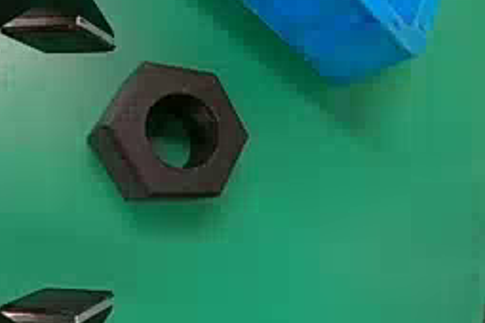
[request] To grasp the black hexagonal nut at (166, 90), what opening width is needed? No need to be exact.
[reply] roughly 9 cm
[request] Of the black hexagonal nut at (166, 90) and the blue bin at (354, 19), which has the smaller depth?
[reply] the black hexagonal nut
